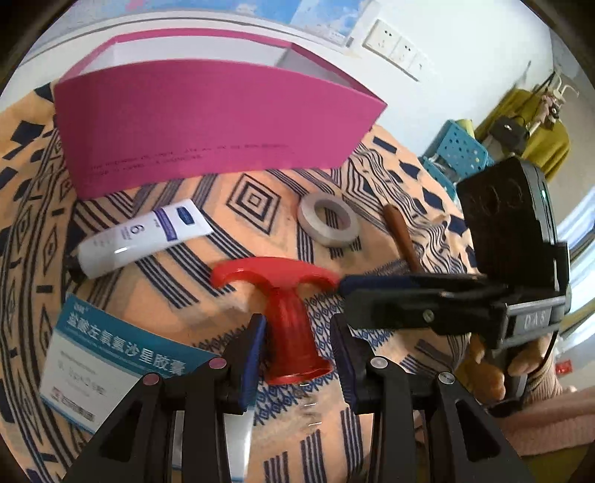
> I need the actual distance from the big open pink box at column 208, row 126 to the white tube at column 145, row 238, not the on-screen one. Answer in a sentence.
The estimated distance from the white tube at column 145, row 238 to the big open pink box at column 208, row 126 is 91 millimetres.
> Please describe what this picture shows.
A wide-angle view shows black gripper jaws around a red hammer-shaped object on a patterned cloth, with a pink box, a white tube, a roll of tape and a blue and white medicine package nearby, and a second gripper held by a hand at the right.
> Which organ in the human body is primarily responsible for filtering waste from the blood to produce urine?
The kidneys filter waste from the blood to produce urine.
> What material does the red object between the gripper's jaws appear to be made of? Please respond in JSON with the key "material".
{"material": "plastic"}
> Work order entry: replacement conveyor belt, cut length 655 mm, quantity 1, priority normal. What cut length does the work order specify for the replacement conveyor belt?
The work order specifies a cut length of 655 mm.
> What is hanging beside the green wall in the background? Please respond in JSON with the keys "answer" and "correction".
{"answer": "a yellowish-green garment and a dark bag", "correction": "The wall is not green; it is whitish."}
> I need to know: is the white tube at column 145, row 238 nearer the camera than the brown wooden handle at column 402, row 238 is?
yes
